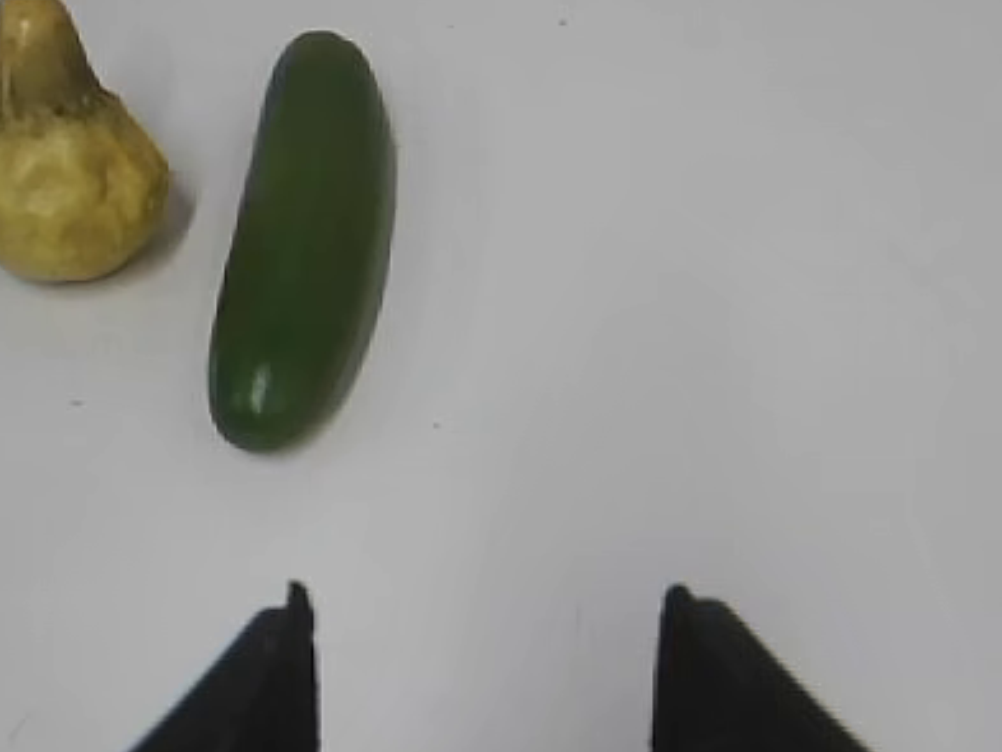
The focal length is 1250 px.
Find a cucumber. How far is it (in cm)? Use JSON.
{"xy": [304, 233], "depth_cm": 39.7}
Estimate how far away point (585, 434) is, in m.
0.410
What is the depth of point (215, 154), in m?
0.477
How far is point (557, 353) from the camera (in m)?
0.428
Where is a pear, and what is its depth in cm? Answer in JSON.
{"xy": [52, 146], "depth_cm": 39.1}
